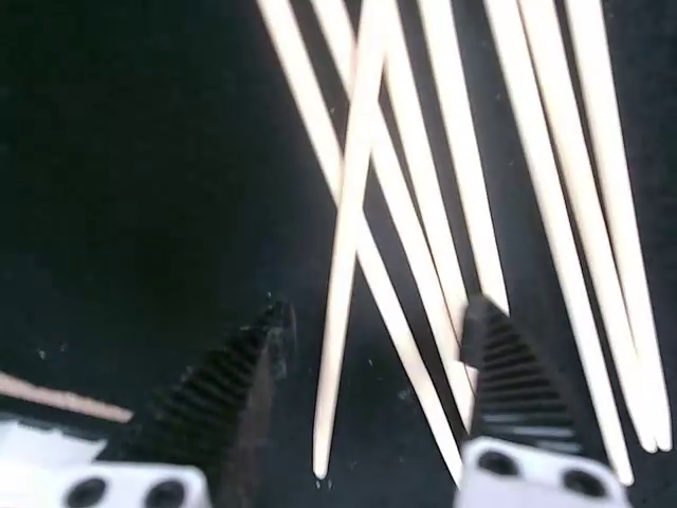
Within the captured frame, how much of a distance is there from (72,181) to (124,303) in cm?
3.7

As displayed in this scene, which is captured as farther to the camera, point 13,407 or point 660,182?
point 13,407

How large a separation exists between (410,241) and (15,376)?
0.449ft

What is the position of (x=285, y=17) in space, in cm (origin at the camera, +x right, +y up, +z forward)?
(-1.4, 5.3, 10.7)

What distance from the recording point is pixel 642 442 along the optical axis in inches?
6.38

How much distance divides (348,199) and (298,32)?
0.135 feet

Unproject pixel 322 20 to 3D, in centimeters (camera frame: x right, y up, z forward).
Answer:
(-0.6, 5.2, 10.7)

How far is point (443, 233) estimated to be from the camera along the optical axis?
0.427 ft

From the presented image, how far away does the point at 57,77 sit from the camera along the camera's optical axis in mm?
115

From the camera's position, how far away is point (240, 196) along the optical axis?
4.89 inches

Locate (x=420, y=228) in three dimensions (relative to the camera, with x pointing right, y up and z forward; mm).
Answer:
(20, 7, 130)

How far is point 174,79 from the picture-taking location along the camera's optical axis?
4.43 inches

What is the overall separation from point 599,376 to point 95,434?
0.553ft

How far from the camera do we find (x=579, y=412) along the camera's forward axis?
86 millimetres

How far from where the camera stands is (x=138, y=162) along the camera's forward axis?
122mm

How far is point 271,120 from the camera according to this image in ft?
0.38

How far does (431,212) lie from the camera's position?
127 millimetres

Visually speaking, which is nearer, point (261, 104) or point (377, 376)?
point (261, 104)

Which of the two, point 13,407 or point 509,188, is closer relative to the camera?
point 509,188

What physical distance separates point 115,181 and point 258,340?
5.7 centimetres

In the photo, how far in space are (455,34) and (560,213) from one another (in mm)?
53
